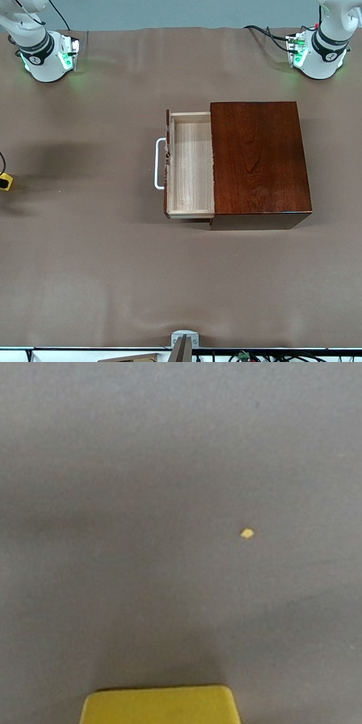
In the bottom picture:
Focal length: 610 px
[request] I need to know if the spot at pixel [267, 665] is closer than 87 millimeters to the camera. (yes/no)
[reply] no
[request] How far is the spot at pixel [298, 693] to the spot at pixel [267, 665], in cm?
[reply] About 1.5 centimeters apart.
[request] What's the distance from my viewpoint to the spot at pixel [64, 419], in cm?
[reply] Roughly 18.1 centimeters from the viewpoint.
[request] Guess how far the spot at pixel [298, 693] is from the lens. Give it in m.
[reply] Roughly 0.204 meters from the viewpoint.
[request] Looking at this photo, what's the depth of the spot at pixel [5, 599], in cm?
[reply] About 19.2 centimeters.
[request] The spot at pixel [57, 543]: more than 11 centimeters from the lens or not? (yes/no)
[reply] yes
